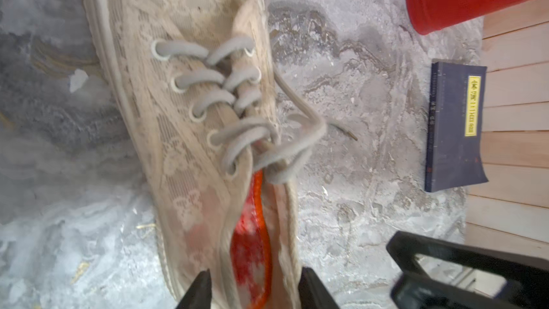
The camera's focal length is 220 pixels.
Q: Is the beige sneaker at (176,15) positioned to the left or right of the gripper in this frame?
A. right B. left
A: B.
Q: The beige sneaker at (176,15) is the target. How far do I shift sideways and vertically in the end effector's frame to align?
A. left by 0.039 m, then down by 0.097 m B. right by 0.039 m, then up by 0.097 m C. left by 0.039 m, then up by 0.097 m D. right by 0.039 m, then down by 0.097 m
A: C.
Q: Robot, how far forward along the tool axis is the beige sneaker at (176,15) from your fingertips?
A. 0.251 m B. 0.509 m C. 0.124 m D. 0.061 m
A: D.
